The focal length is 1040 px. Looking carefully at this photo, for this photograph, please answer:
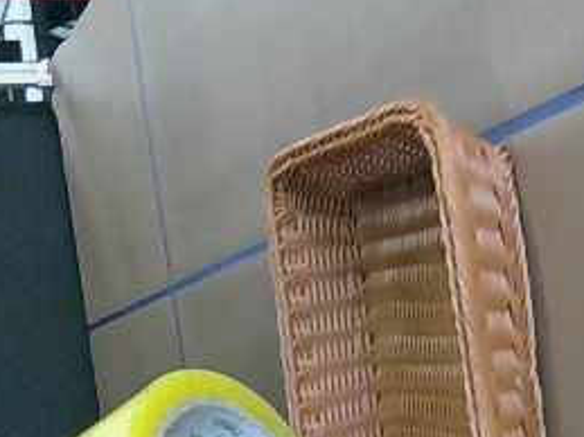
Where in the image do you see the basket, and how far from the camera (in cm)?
(488, 379), 55.3 cm

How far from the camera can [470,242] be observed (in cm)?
55.6

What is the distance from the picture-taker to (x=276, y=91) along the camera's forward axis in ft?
2.913

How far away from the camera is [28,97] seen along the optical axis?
5.210ft

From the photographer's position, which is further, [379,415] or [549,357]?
[379,415]

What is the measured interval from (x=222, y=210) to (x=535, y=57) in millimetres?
490

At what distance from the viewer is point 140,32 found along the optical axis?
1191mm

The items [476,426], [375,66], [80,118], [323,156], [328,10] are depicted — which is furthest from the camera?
[80,118]

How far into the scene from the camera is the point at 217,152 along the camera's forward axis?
1.020 meters

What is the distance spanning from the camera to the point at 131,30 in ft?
4.014

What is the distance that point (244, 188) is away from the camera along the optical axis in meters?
0.965

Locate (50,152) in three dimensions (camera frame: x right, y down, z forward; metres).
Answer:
(-0.361, -0.099, 1.577)

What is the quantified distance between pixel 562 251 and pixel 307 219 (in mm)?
233

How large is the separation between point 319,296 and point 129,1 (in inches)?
23.38

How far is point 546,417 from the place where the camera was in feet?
1.956

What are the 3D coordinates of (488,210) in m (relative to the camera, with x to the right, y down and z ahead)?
(0.109, -0.004, 0.578)

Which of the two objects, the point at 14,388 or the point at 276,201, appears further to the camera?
the point at 14,388

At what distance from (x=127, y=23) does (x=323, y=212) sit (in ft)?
1.841
